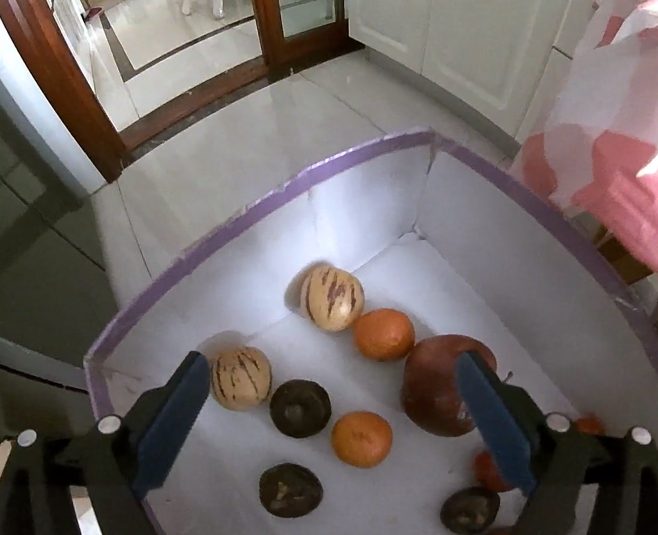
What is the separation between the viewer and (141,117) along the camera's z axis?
110.9 centimetres

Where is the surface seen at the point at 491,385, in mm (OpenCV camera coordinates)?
(47, 35, 85)

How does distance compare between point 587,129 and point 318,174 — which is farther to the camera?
point 318,174

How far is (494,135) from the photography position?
86.0cm

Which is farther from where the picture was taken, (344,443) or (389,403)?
(389,403)

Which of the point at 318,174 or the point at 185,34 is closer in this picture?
the point at 318,174

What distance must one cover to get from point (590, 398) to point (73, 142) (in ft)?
4.300

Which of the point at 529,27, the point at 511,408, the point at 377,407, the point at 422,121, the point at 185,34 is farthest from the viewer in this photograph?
the point at 185,34

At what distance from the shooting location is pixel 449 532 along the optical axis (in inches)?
6.59

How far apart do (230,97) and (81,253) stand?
771 millimetres

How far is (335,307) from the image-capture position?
206 mm

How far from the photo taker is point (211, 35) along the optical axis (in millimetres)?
1409

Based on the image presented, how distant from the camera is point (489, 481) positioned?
0.164 meters

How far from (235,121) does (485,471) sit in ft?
3.762

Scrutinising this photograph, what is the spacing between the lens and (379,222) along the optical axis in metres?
0.234

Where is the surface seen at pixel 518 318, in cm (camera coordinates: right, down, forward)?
(13.7, 3.8, 21.3)

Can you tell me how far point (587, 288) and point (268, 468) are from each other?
232mm

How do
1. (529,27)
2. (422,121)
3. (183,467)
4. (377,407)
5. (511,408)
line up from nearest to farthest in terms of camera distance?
(511,408) → (183,467) → (377,407) → (529,27) → (422,121)

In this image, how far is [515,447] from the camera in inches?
2.56

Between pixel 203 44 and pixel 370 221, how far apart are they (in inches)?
68.79

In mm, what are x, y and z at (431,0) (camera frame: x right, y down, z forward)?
(283, -749, 677)

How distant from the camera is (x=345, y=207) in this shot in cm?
20.1

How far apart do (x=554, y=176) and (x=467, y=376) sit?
0.112m
